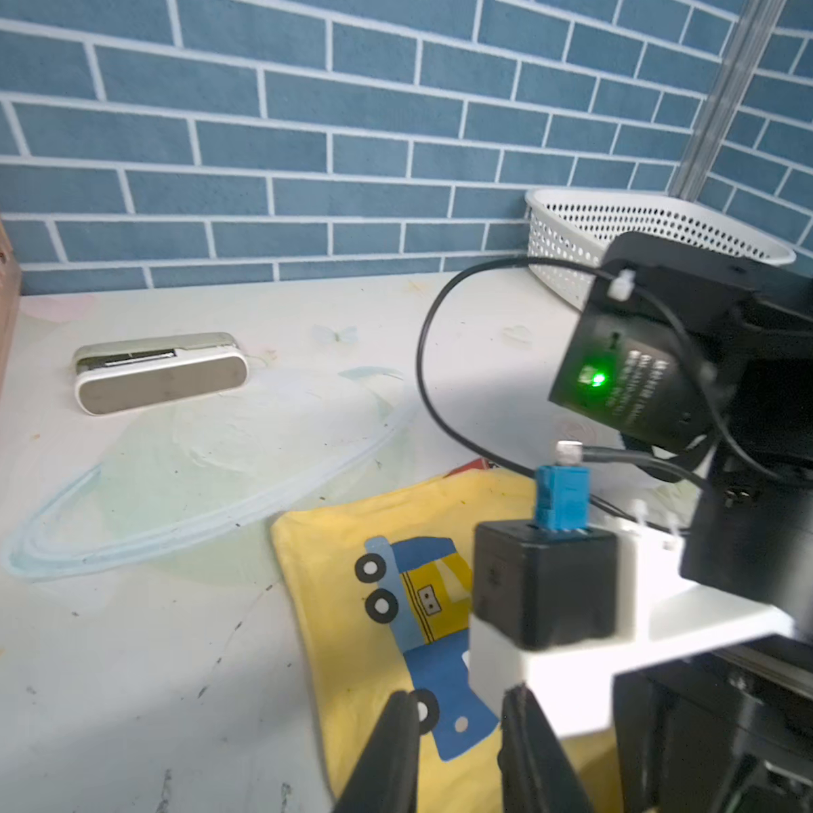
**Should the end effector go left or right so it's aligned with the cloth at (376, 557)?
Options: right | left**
left

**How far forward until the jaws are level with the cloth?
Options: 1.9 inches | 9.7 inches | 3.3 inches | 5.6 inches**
5.6 inches

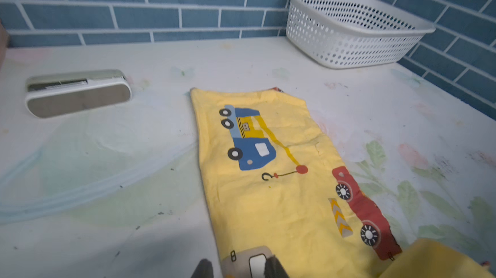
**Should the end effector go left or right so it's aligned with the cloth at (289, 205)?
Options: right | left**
right

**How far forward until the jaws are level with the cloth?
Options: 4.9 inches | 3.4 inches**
3.4 inches

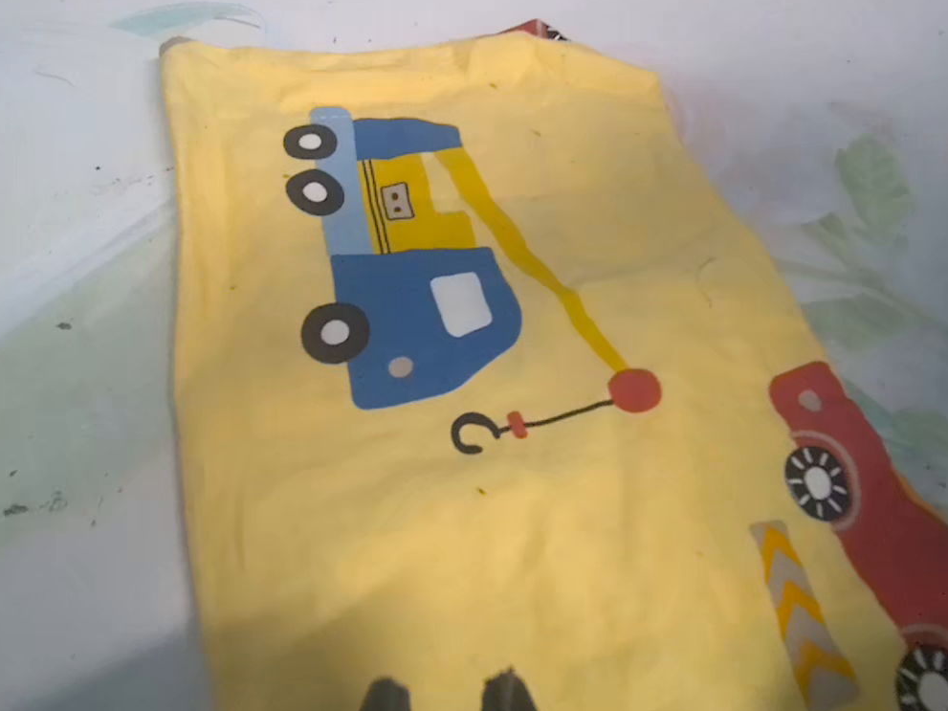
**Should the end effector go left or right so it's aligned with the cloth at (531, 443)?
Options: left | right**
right

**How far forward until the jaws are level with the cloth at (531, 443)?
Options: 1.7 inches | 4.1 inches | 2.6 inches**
2.6 inches

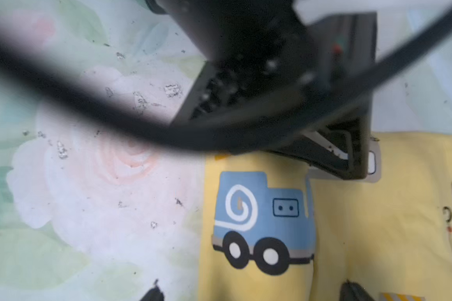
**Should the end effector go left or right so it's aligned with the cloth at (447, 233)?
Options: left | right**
right

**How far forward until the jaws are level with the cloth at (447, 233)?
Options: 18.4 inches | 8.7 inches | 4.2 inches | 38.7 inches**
4.2 inches

